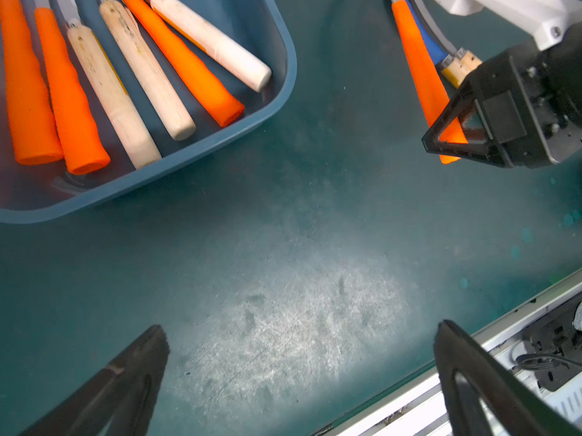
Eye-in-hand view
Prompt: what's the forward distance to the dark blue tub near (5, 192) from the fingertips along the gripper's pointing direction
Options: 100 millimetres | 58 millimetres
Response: 100 millimetres

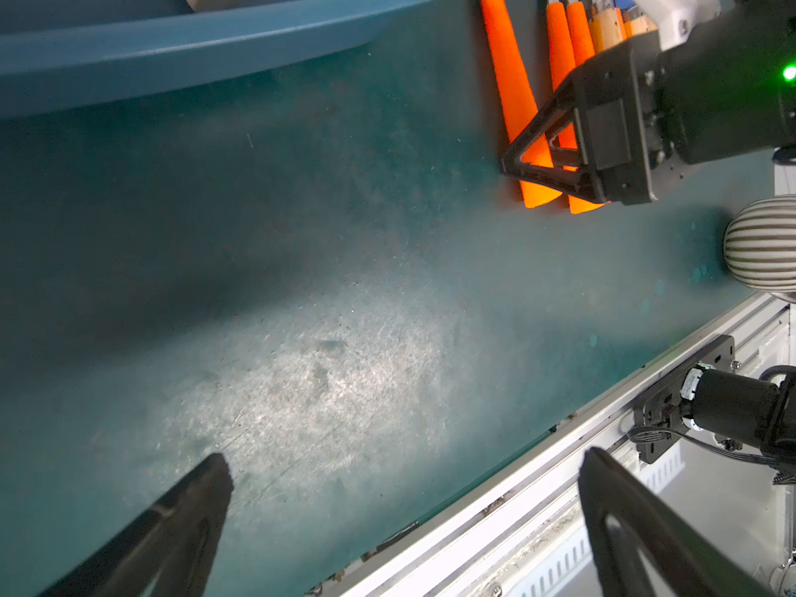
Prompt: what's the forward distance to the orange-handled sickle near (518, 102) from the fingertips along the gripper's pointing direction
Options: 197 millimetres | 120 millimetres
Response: 197 millimetres

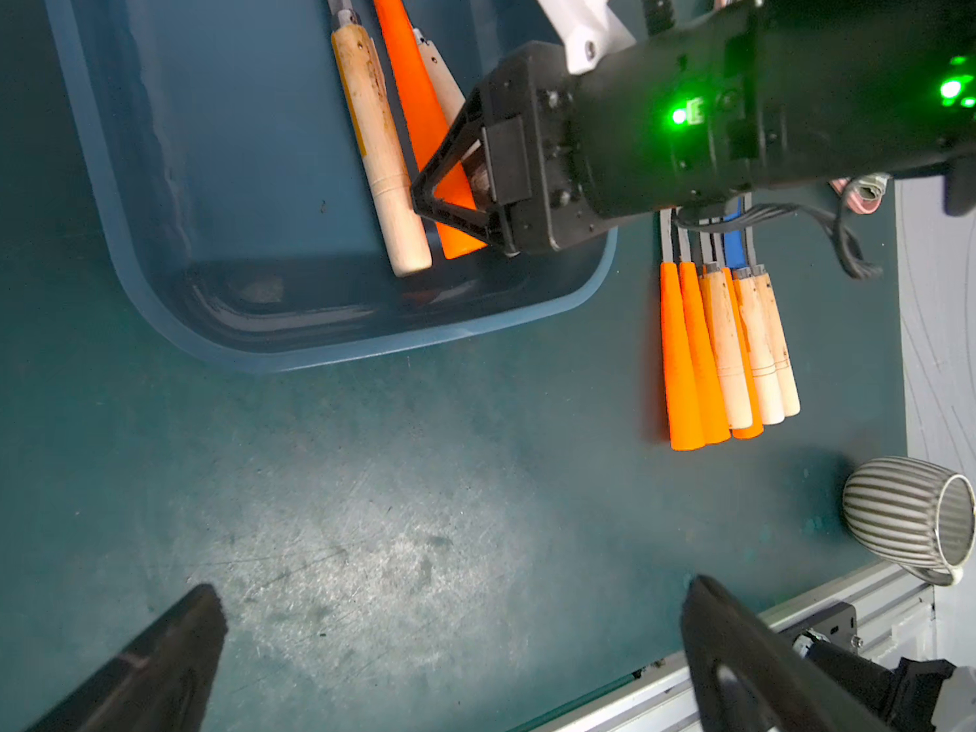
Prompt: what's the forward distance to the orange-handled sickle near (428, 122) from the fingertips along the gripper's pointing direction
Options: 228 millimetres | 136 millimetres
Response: 228 millimetres

